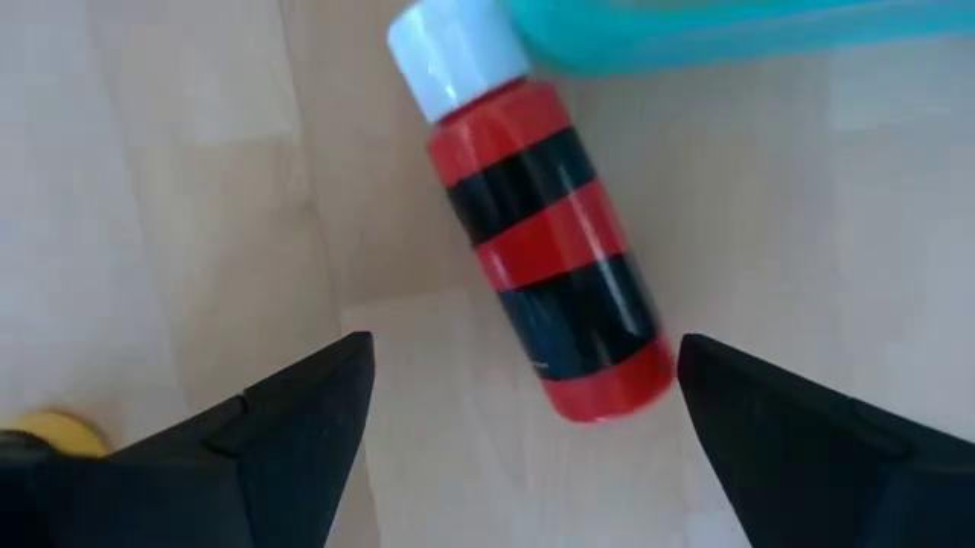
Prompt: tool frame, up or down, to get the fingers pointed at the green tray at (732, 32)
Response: up

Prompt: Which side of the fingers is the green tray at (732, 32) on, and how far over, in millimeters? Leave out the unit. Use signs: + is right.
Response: 54

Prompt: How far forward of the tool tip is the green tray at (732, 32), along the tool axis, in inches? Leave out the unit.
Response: 1.8

